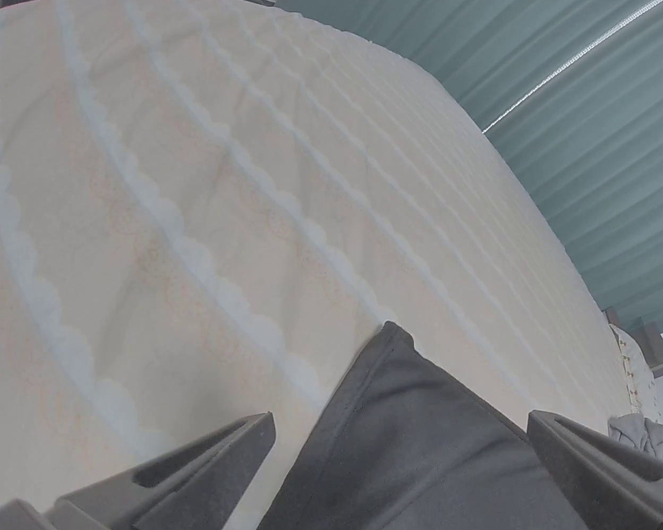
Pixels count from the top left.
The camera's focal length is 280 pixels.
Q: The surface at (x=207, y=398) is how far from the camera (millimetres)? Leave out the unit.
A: 120
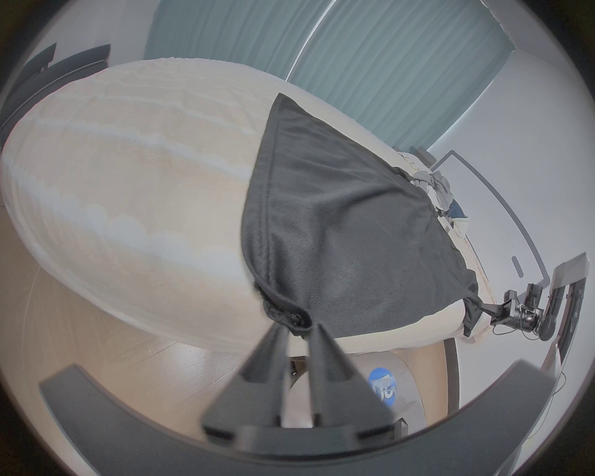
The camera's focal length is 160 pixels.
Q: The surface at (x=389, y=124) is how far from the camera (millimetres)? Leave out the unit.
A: 1357
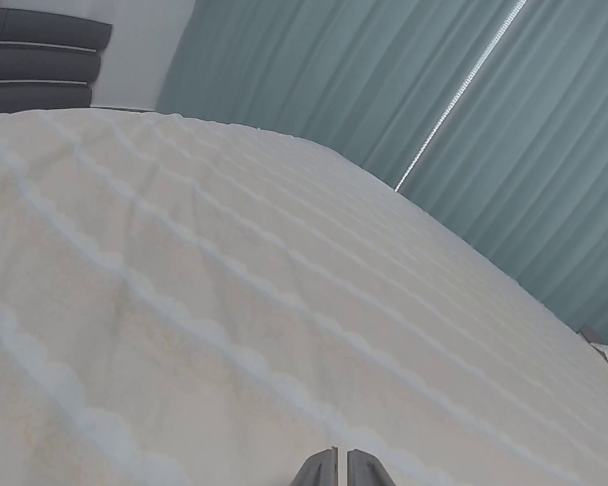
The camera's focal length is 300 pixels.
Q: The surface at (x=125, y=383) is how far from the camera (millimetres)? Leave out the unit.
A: 118
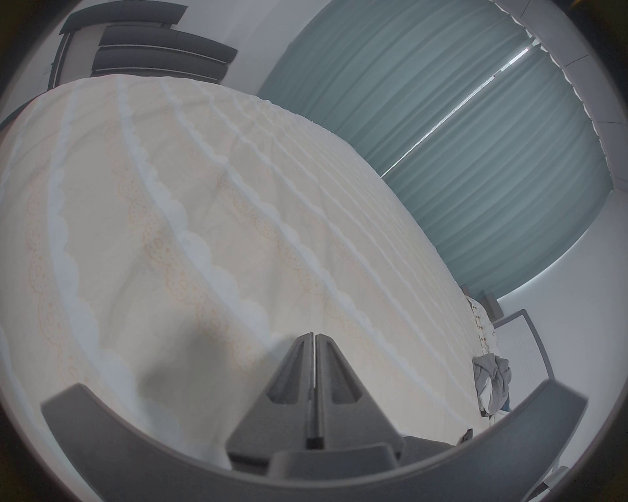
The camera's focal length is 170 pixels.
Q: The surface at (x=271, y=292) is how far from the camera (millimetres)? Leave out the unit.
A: 116
